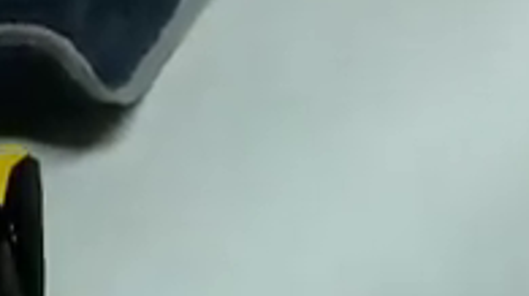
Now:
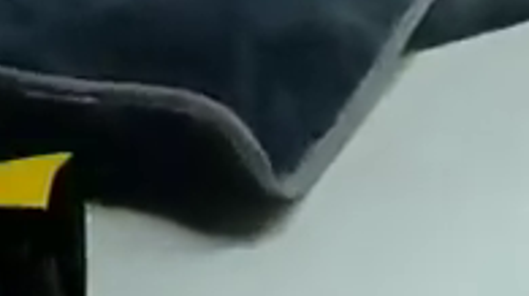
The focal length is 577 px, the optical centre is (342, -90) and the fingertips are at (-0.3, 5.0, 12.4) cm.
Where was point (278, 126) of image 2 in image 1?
[110, 46]
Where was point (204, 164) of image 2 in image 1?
[43, 84]
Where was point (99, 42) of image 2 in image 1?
out of view
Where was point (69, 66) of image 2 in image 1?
out of view
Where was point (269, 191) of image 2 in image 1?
[102, 100]
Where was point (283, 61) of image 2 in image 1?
out of view
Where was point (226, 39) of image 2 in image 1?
out of view
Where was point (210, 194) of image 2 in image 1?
[54, 111]
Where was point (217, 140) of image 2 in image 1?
[51, 62]
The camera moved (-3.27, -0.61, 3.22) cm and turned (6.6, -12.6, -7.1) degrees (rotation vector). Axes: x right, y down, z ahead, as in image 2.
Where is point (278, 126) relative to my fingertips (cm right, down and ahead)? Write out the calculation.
In image 1: (110, 46)
Lens distortion: too large to triangulate
Depth by eye ≈ 21.3 cm
Right of the camera ≈ -2.5 cm
Down from the camera ≈ 8.4 cm
From the fingertips = (right, down, depth) - fingertips = (-2.5, 8.4, 21.3) - (-0.3, 5.0, 12.4) = (-2.2, 3.4, 8.9) cm
Between the fingers? no
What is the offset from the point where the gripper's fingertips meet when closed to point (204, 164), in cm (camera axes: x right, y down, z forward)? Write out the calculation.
In image 1: (43, 84)
Lens distortion: too large to triangulate
Depth by eye ≈ 18.6 cm
Right of the camera ≈ -4.9 cm
Down from the camera ≈ 9.0 cm
From the fingertips = (right, down, depth) - fingertips = (-4.9, 9.0, 18.6) - (-0.3, 5.0, 12.4) = (-4.6, 4.0, 6.2) cm
Between the fingers? no
